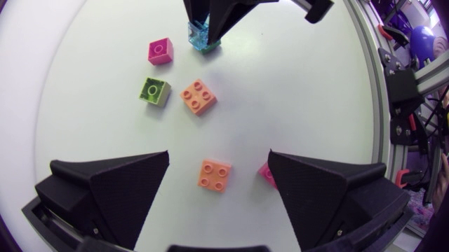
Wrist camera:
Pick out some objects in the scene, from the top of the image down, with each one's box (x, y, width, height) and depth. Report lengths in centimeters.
1. pink toy brick: [148, 38, 25, 27], 20.1 cm
2. green toy brick: [140, 78, 31, 29], 18.8 cm
3. orange toy brick: [180, 79, 37, 36], 18.1 cm
4. orange toy brick: [198, 159, 34, 34], 16.3 cm
5. pink toy brick: [258, 162, 19, 28], 15.5 cm

